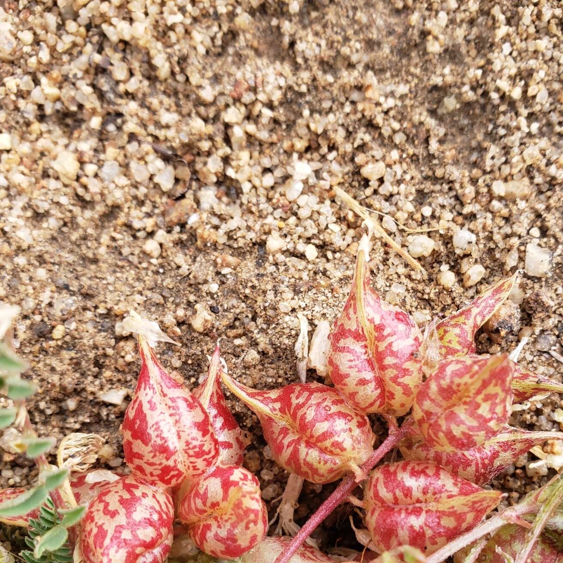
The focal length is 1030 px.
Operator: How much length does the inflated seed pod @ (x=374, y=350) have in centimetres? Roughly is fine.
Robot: 2
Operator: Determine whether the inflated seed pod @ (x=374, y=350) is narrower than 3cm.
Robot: yes
